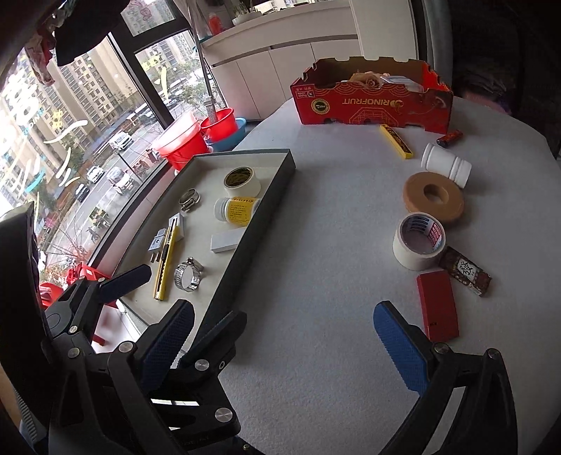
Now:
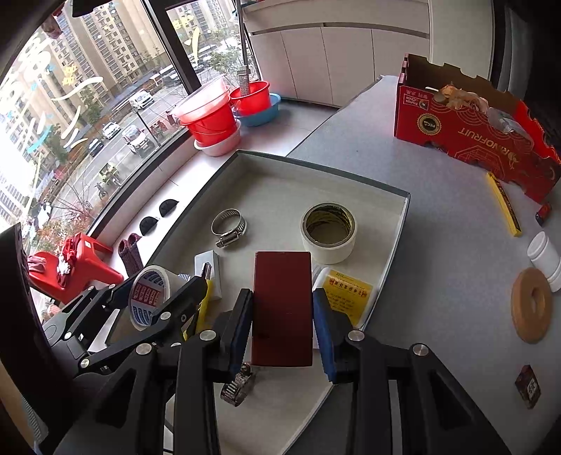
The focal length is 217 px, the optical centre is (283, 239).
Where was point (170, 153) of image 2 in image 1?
[154, 185]
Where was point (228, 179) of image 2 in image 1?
[189, 175]
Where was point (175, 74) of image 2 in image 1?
[150, 112]
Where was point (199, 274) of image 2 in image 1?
[169, 226]
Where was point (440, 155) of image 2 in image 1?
[338, 126]
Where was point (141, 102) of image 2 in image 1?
[121, 143]
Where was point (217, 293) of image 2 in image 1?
[181, 235]
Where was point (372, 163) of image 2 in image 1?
[281, 145]
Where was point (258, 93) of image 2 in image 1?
[225, 119]
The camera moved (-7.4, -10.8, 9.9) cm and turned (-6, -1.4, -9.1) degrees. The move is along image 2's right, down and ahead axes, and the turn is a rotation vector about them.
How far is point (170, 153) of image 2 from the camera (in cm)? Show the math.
Same point in image 1: (154, 185)
Lens distortion: too large to triangulate
Depth by eye: about 119.1 cm
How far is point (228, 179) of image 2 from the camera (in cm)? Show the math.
Same point in image 1: (189, 175)
Lens distortion: too large to triangulate
Depth by eye: about 25.2 cm
